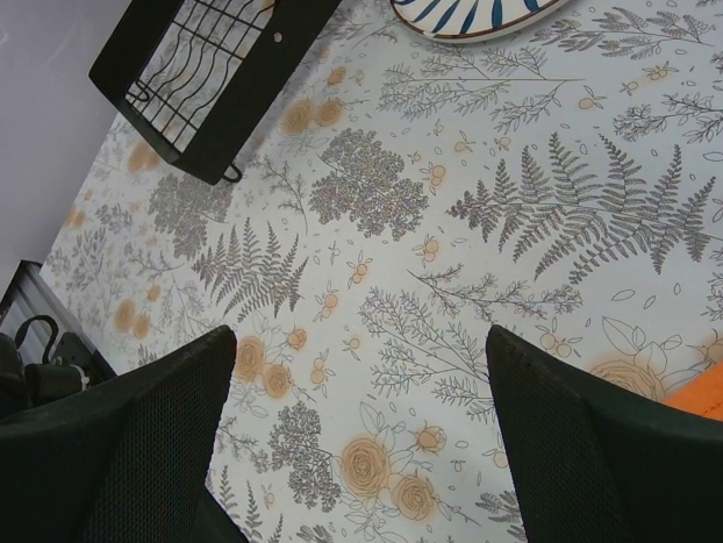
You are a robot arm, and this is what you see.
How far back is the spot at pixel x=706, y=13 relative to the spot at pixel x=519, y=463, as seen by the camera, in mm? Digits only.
158
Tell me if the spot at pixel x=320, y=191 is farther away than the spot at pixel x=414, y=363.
Yes
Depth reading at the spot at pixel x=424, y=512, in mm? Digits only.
287
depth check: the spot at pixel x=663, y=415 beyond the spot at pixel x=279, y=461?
No
